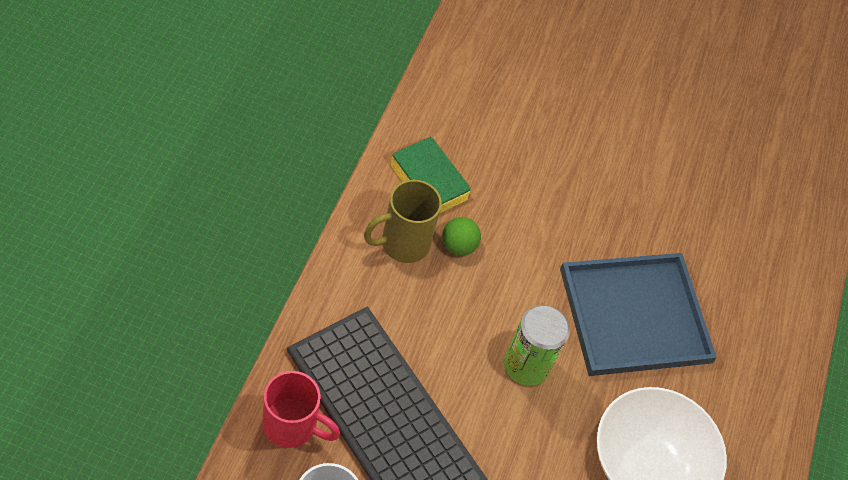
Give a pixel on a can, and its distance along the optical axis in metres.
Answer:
[536,345], 1.507 metres

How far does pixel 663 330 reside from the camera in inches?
66.23

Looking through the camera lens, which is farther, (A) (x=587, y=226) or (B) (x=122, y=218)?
(B) (x=122, y=218)

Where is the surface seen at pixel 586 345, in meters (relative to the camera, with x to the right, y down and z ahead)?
(0.229, 0.149, 1.633)

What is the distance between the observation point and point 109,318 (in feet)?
8.442

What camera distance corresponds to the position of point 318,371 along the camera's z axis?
1556 millimetres

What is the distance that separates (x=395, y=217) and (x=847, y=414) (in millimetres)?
1569

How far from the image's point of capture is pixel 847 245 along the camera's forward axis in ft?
5.954

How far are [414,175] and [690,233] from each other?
0.437m

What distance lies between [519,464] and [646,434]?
0.610ft

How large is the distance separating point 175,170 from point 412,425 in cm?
145.6

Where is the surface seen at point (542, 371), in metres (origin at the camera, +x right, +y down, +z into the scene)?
(0.160, 0.178, 1.567)

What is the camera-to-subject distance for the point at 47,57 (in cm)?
293.0

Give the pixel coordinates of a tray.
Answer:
[636, 314]

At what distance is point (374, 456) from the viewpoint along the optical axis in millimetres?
1504

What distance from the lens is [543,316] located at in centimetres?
152.8

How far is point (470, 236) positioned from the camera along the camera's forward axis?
1664mm

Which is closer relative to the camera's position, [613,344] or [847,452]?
[613,344]

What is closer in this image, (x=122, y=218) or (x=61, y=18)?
(x=122, y=218)
